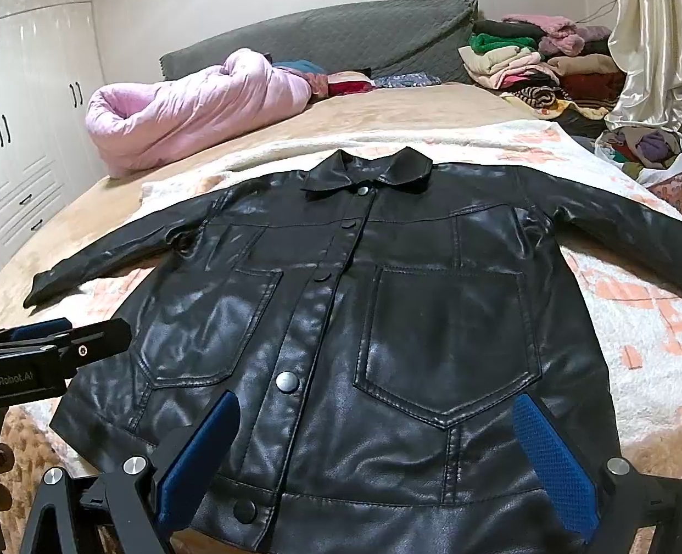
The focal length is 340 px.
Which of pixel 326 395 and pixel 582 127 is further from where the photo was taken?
pixel 582 127

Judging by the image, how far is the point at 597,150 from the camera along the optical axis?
117.5cm

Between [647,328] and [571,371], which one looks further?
[647,328]

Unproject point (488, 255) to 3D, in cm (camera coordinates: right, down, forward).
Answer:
(13.9, -2.2, 29.8)

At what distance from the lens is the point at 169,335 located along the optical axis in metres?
0.28

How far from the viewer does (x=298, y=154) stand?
70.4 cm

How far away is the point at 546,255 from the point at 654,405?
165 mm

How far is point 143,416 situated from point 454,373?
236 millimetres

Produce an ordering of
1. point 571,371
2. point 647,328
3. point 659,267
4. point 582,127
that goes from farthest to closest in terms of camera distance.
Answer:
point 582,127 > point 659,267 > point 647,328 > point 571,371

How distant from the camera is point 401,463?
16.9 centimetres

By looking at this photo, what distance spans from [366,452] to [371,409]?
2.9 centimetres

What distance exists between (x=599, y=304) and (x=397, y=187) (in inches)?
11.75

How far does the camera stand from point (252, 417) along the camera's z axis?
0.680ft

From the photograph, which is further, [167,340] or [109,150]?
[109,150]

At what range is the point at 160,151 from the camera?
105.2cm

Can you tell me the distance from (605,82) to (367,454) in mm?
2027

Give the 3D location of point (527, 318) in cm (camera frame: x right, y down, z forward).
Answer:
(13.8, 3.0, 22.1)

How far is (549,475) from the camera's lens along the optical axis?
6.9 centimetres

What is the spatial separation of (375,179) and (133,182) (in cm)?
96.2

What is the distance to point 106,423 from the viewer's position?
0.21 meters

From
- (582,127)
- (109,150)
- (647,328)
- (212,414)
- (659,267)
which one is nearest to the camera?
(212,414)

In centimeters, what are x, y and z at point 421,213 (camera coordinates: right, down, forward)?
(9.3, -7.5, 38.4)

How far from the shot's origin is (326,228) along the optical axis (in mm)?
392
